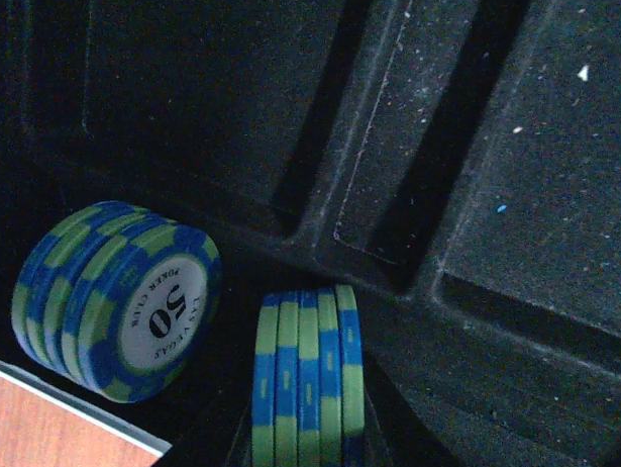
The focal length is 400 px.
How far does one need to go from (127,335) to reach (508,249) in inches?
3.06

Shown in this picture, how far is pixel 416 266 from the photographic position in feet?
0.27

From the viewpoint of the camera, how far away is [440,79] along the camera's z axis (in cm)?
7.6

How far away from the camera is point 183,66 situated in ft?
0.30

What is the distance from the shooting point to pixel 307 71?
0.272ft

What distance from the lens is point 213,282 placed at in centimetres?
9.0

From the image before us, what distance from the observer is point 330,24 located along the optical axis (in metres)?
0.08

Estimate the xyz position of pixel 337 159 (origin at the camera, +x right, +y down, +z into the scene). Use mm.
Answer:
(5, -15, 79)

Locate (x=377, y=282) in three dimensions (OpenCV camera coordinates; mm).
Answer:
(14, 10, 82)

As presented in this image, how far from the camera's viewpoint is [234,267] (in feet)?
0.30

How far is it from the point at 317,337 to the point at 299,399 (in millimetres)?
11

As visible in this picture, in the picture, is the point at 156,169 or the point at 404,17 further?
the point at 156,169

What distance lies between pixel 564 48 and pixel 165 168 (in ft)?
0.28

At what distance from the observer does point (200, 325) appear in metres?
0.09

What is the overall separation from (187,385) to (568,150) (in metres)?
0.10

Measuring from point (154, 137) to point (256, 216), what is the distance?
34 millimetres

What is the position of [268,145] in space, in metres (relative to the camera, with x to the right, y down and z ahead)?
(-0.010, -0.020, 0.089)

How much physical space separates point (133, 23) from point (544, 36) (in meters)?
0.09

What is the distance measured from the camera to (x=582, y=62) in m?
0.07
